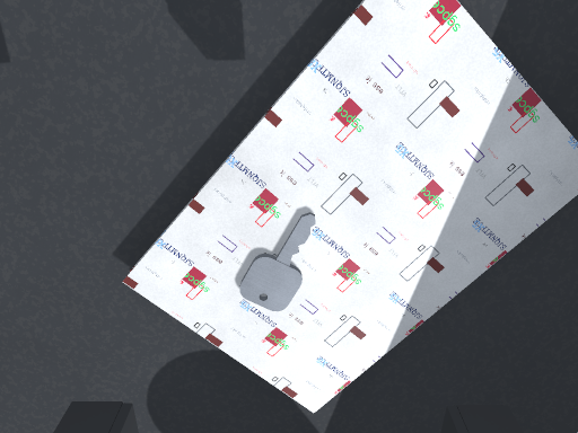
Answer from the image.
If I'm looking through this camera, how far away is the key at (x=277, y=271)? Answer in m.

0.185 metres

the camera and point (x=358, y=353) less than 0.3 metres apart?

Yes

